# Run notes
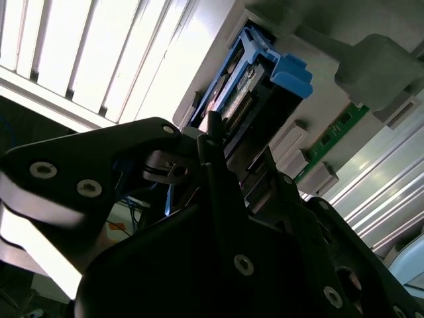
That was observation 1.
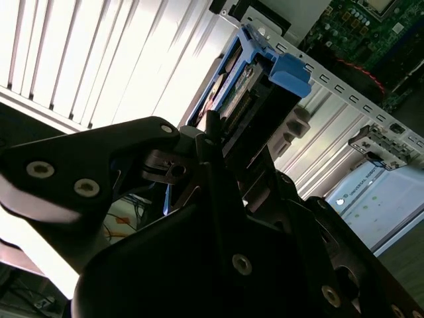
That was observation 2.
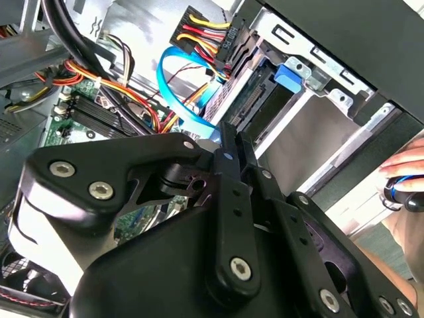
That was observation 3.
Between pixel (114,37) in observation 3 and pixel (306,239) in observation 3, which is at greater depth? Pixel (114,37) in observation 3 is further.
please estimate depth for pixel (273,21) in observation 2 I'd say 10.3 inches.
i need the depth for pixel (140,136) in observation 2 It's roughly 3.9 inches from the lens.
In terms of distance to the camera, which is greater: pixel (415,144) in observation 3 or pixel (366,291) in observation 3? I'd go with pixel (415,144) in observation 3.
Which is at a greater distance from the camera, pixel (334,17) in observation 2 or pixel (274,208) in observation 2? That's pixel (334,17) in observation 2.
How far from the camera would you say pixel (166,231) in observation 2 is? I'd estimate 2.9 inches.
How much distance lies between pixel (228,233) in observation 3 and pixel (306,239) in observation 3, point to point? Just about 1.2 inches.
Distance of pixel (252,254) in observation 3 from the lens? Depth: 2.8 inches.
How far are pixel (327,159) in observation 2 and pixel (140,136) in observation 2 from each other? Close to 20.1 inches.
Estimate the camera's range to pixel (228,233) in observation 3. Approximately 2.9 inches.
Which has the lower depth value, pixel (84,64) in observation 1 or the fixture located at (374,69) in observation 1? The fixture located at (374,69) in observation 1 is nearer the lens.
